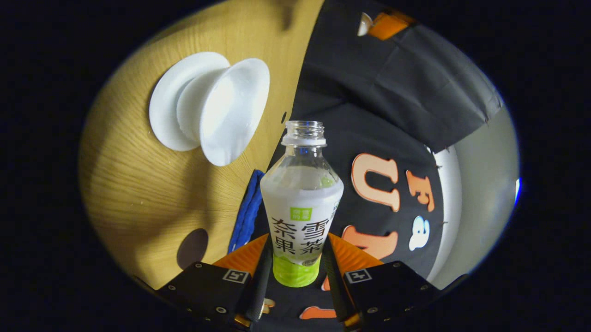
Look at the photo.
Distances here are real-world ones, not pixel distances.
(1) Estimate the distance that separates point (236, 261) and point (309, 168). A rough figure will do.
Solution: 9 cm.
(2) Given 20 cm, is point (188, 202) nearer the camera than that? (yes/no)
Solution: Yes.
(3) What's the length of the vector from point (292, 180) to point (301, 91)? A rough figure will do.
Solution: 84 cm.
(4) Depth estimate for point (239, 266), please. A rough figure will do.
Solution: 7 cm.
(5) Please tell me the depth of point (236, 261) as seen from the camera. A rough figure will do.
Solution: 8 cm.
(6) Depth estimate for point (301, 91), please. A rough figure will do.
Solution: 74 cm.
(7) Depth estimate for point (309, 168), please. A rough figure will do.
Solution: 9 cm.
